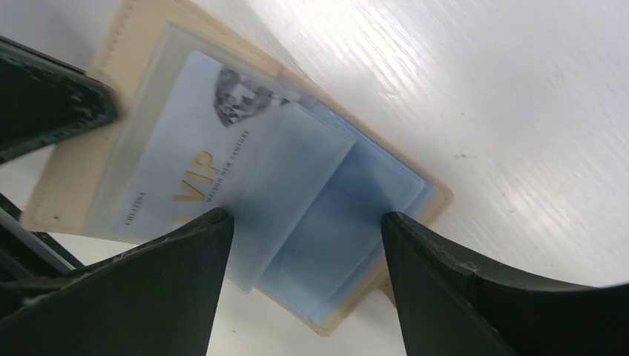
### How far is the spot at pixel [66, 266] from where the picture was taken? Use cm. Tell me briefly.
That's 19.2 cm.

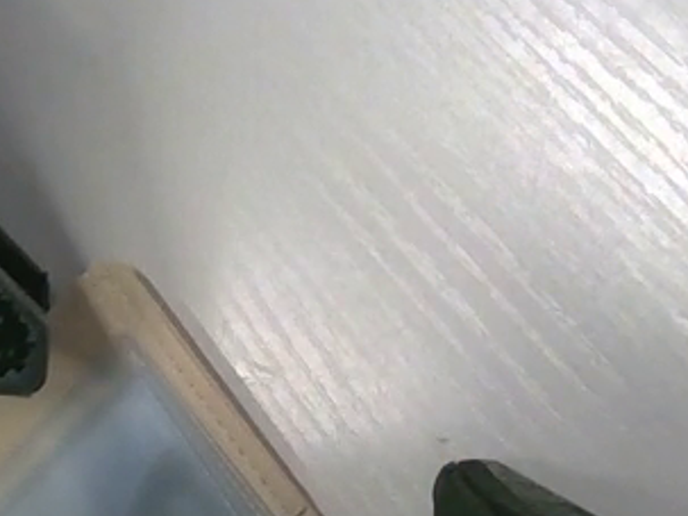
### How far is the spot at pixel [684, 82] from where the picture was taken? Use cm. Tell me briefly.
That's 15.2 cm.

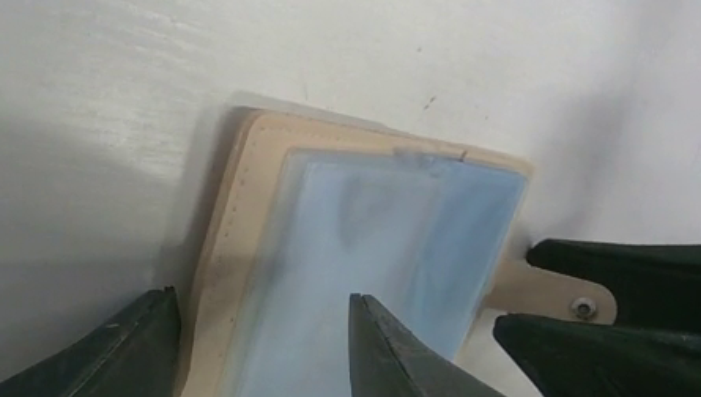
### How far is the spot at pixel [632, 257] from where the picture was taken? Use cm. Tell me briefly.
That's 28.6 cm.

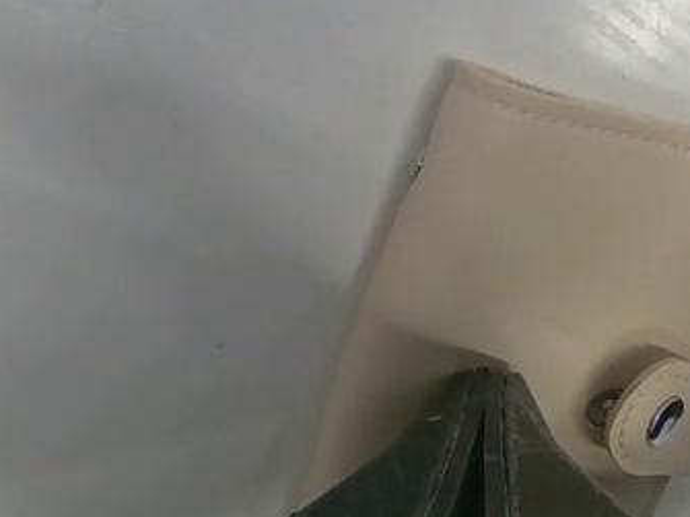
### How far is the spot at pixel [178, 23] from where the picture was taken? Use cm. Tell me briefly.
That's 11.4 cm.

